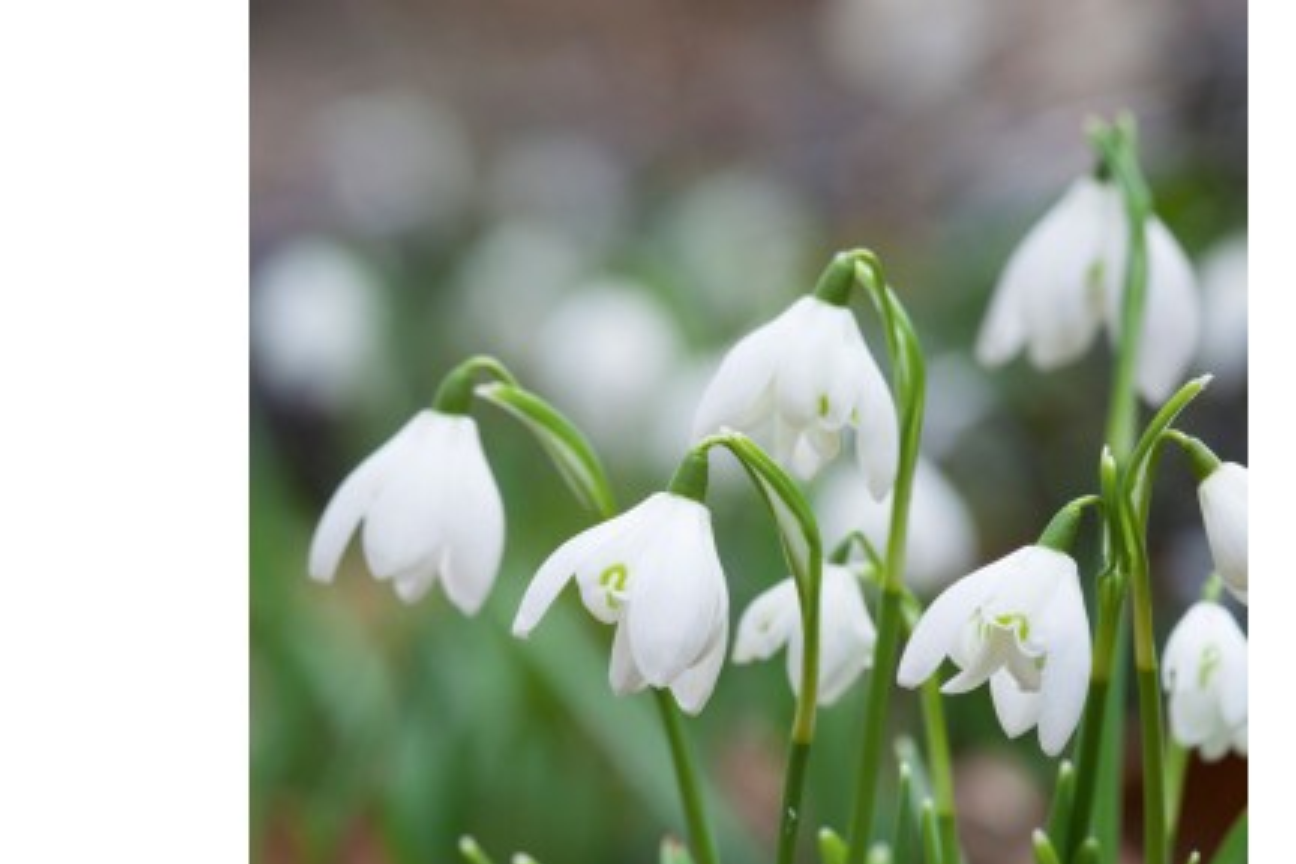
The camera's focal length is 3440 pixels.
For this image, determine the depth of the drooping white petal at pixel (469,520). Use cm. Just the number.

37

